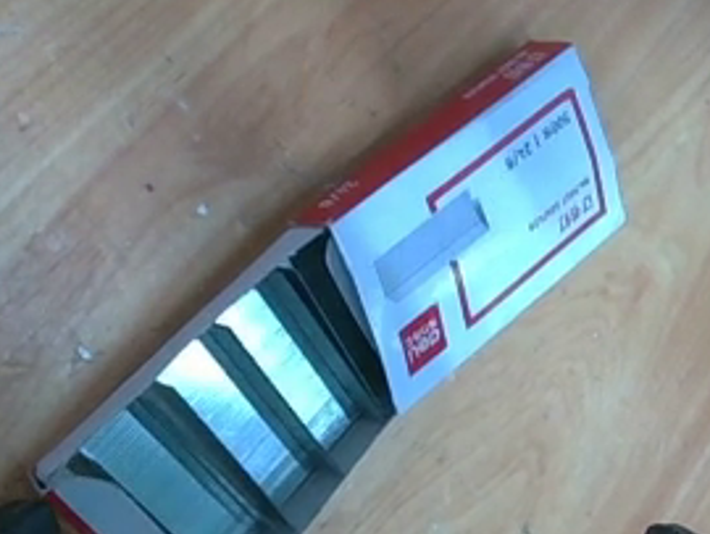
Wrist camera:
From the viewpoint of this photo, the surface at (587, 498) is 22.7 centimetres away.
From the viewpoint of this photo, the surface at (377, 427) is 17.7 centimetres away.
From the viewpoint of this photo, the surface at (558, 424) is 22.0 centimetres away.
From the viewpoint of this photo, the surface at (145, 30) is 15.8 centimetres away.
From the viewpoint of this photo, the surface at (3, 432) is 14.5 centimetres away.
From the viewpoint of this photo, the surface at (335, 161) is 18.0 centimetres away.
